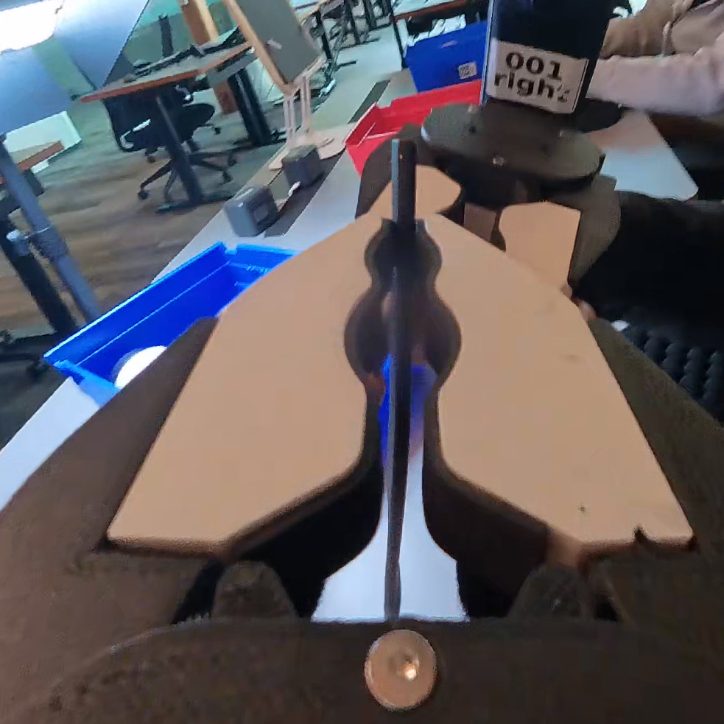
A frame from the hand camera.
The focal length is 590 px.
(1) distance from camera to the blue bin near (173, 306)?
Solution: 655 mm
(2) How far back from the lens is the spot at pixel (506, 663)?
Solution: 55 mm
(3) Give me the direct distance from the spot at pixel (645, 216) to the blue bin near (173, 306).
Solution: 487 mm
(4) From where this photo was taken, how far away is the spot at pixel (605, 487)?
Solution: 71 mm
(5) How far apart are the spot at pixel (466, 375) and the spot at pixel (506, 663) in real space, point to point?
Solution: 39 mm
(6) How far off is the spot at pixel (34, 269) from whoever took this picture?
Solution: 2432 mm
